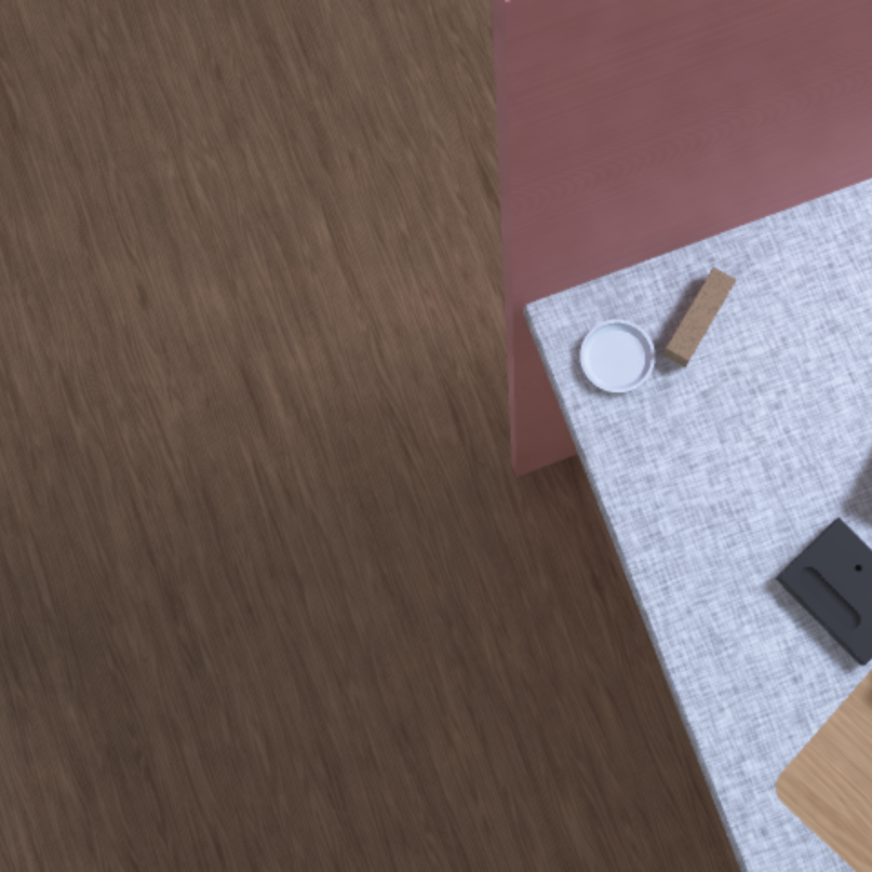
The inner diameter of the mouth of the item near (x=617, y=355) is 6 centimeters.
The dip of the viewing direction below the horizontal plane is 79°.
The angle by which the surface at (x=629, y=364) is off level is 0°.
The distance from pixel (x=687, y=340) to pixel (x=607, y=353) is 7 centimeters.
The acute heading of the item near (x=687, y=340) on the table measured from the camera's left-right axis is 59°.
